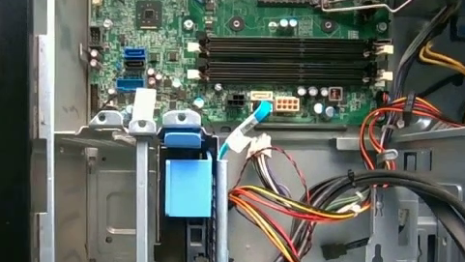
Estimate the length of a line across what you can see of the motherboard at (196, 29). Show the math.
True span ≈ 24.4 cm
Edge pixels: (90, 28), (388, 32)
Span in pixels = √((388 − 90)² + (32 − 28)²) = 298 px
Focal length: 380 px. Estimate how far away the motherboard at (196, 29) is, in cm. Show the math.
Distance from the camera = focal length × true span / span in pixels = 380 × 24.4 / 298 = 31.1 cm
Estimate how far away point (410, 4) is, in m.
0.30
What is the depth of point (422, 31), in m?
0.30
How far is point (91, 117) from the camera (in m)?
0.32
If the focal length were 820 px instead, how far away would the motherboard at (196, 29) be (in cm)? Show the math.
Distance from the camera = focal length × true span / span in pixels = 820 × 24.4 / 298 = 67.1 cm
